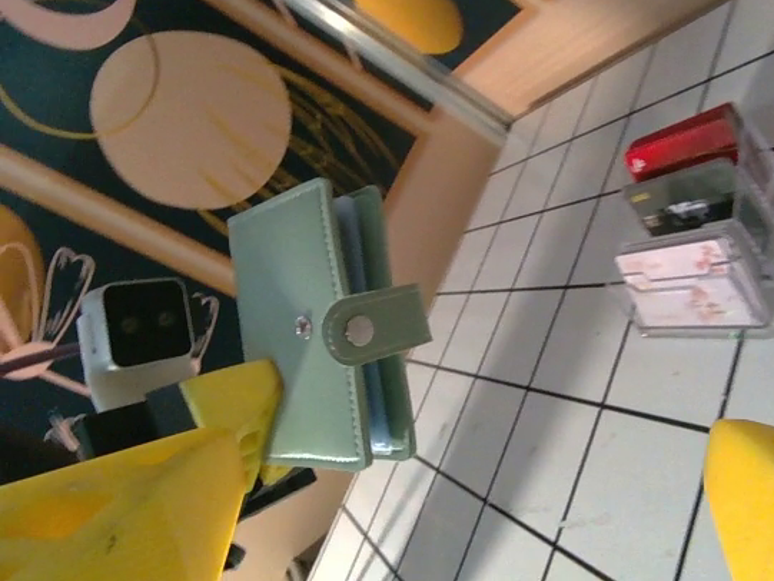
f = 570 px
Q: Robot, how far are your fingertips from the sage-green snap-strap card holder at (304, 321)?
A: 0.131 metres
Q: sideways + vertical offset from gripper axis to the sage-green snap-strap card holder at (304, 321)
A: left by 0.060 metres, down by 0.047 metres
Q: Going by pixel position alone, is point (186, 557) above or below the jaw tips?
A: below
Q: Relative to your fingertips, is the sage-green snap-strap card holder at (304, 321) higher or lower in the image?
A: higher
